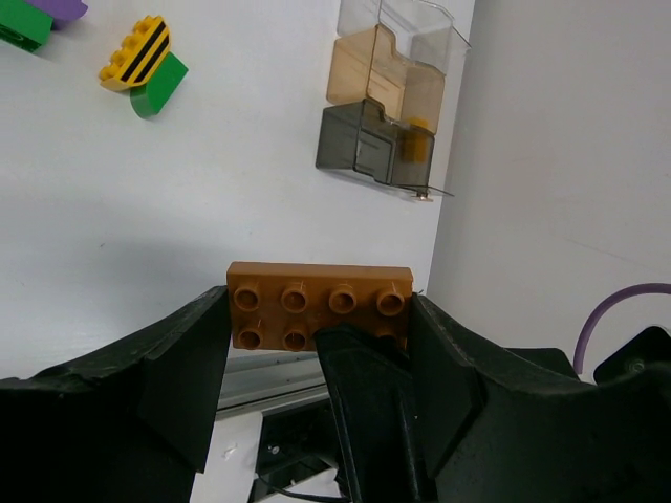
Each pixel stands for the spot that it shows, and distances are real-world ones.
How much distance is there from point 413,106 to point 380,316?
0.512 m

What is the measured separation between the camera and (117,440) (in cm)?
7.1

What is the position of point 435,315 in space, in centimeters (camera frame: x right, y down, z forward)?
(2.8, 1.7, 11.6)

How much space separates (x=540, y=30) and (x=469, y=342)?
778 millimetres

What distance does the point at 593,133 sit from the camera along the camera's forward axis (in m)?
0.621

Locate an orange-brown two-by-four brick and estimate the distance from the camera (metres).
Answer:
(318, 302), 0.139 metres

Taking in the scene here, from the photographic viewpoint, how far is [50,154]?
29.5 cm

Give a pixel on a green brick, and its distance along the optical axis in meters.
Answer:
(159, 86), 0.314 meters

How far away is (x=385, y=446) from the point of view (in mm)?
149

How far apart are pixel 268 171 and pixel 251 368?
226 millimetres

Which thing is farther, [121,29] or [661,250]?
[661,250]

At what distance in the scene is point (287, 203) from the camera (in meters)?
0.467

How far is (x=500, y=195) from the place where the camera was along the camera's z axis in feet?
2.332

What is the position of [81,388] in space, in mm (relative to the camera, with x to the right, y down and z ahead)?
(-38, 20, 62)

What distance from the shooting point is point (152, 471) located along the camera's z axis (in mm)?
85

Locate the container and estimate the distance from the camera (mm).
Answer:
(383,109), 474 mm

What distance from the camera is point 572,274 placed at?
62.5cm

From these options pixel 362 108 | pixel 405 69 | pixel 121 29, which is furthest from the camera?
pixel 405 69

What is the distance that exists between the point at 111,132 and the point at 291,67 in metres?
0.207
